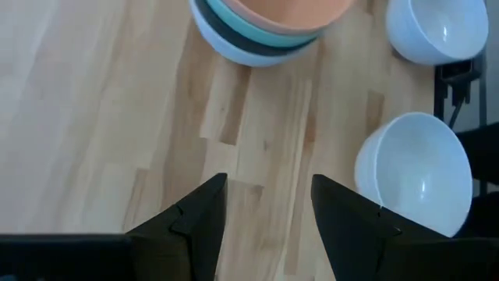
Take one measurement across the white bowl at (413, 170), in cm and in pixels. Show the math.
True size ≈ 14.7 cm
Edges: (365, 141), (471, 191)
Size in the image = √((471 − 365)² + (191 − 141)²) = 117 px
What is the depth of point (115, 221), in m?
0.26
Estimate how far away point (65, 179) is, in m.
0.25
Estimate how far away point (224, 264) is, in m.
0.28
